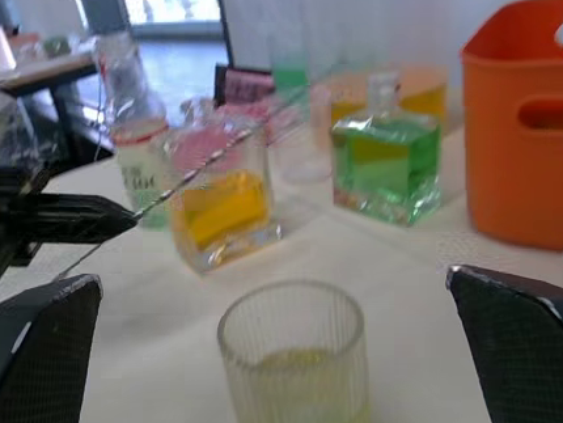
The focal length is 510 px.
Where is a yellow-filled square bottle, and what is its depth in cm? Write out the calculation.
Location: (388, 147)
Edges: (386, 72), (386, 220)
Span in the image = 220 - 72 = 148 px
Real span: about 13.3 cm
Distance = focal length * real span / span in the image = 510 * 13.3 / 148 = 45.8 cm
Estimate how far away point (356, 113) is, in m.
0.493
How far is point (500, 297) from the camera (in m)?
0.083
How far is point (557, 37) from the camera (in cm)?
51.3
